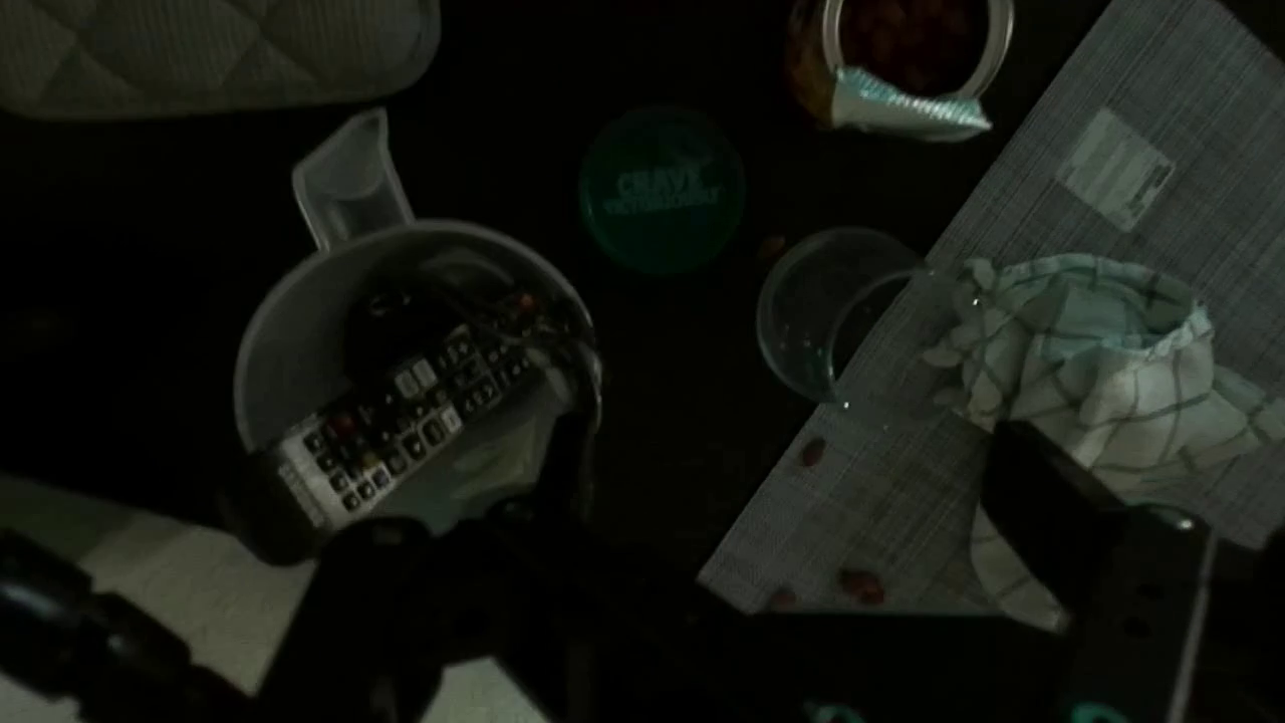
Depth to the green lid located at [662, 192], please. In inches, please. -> 14.7 inches.
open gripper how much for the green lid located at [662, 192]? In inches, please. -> 3.4 inches.
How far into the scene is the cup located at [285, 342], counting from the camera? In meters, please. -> 0.273 meters.
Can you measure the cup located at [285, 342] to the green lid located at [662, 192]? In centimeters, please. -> 19.0 centimeters.
